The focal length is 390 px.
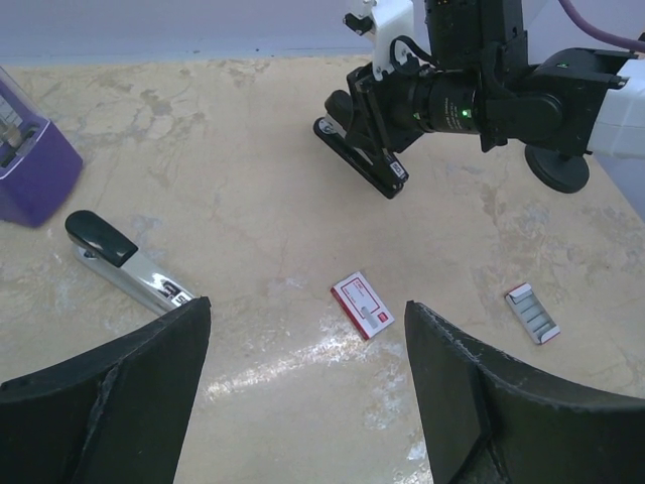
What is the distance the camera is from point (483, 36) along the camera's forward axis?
0.991 ft

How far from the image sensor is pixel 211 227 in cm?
43.8

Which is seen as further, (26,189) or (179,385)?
(26,189)

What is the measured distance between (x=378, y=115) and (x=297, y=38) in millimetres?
305

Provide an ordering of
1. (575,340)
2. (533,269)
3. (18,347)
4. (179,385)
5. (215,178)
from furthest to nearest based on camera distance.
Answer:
(533,269), (575,340), (215,178), (18,347), (179,385)

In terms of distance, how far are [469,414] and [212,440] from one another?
0.32 m

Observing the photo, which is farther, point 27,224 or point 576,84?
point 27,224

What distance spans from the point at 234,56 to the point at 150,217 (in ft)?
0.96

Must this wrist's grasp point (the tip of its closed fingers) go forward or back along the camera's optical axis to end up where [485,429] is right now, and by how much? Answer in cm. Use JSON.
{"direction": "back", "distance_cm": 7.2}

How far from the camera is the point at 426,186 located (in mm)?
557

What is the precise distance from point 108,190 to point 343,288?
279mm

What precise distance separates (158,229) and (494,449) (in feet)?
1.35

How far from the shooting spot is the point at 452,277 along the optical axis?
49.6 centimetres

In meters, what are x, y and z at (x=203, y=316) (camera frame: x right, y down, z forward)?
(-0.044, 0.025, 0.138)

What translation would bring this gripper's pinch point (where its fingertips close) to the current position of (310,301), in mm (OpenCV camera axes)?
(-12, 37, 282)

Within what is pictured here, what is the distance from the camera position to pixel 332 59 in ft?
2.06

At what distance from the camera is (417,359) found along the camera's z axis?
0.13 meters

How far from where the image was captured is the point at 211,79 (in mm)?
541

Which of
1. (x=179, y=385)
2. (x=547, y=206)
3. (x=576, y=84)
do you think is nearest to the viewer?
(x=179, y=385)

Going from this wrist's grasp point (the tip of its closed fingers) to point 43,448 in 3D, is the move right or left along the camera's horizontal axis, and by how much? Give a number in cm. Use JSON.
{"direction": "left", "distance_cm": 3.6}

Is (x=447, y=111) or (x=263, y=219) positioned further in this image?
(x=263, y=219)

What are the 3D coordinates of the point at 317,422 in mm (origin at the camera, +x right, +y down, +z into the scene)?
(-11, 170, 375)

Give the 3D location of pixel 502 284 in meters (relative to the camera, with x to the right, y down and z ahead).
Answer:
(0.227, 0.052, 0.513)

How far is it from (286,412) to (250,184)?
0.26 metres

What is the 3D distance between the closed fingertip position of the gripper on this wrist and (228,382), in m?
0.26

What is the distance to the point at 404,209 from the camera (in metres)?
0.53

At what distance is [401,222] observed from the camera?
0.52 metres
